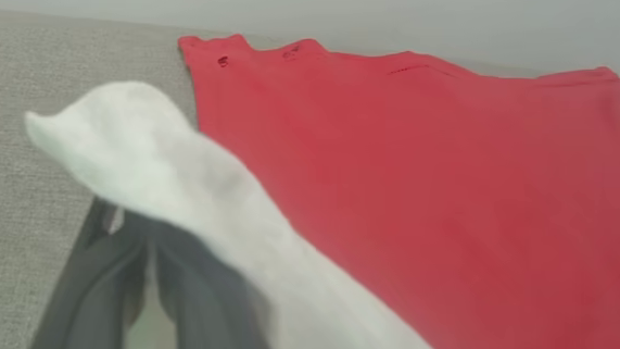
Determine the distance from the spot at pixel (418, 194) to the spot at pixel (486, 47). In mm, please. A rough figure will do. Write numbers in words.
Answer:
Four hundred fifty-eight millimetres.
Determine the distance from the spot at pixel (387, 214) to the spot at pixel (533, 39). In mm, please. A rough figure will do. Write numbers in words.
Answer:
Five hundred eighteen millimetres.
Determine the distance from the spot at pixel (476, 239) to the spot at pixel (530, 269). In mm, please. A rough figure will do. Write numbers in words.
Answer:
Twenty-five millimetres.
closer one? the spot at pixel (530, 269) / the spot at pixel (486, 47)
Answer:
The spot at pixel (530, 269).
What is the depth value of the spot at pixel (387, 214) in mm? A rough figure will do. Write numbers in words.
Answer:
Two hundred eighty-one millimetres.
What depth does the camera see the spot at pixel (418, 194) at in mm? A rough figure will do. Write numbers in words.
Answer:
Three hundred one millimetres.
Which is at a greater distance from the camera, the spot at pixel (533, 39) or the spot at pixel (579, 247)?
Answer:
The spot at pixel (533, 39).
